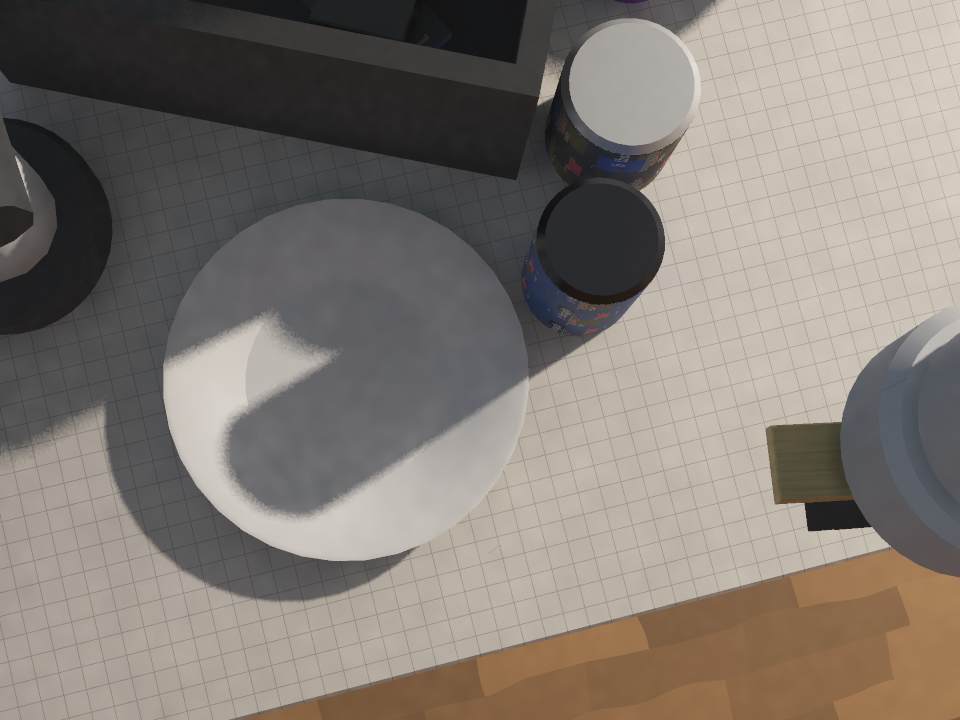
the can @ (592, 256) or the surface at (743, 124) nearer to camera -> The can @ (592, 256).
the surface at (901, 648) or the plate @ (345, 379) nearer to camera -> The plate @ (345, 379).
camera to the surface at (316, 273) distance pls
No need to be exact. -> Approximately 94 centimeters.
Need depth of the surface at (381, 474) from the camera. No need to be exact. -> Approximately 93 centimeters.
